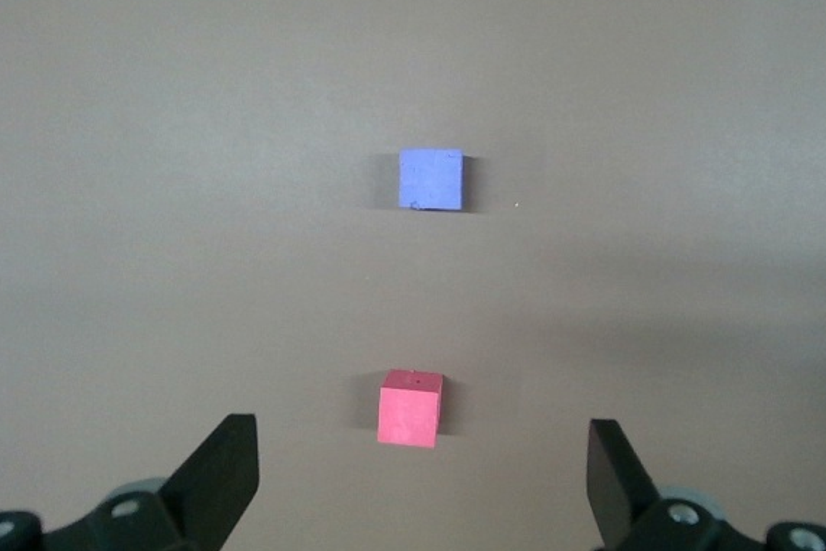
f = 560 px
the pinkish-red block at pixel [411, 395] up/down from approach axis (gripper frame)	Down: 5.2 inches.
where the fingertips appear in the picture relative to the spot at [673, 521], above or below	Above.
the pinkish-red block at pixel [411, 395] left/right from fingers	Left: 1.5 inches.
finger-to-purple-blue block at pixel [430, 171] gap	16.1 inches.
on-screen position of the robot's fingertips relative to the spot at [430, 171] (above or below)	Below.
